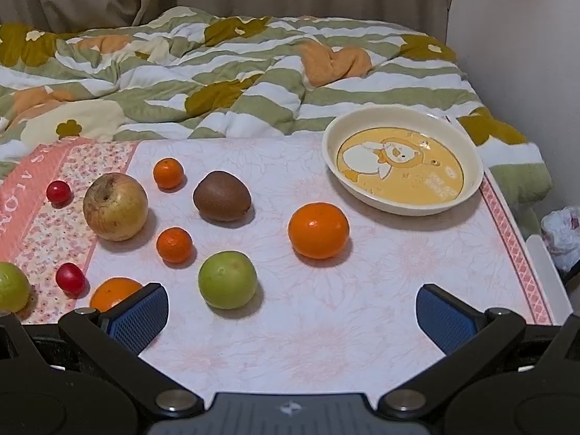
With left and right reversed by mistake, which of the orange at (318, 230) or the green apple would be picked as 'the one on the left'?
the orange
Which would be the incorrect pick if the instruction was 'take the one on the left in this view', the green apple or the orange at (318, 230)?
the orange
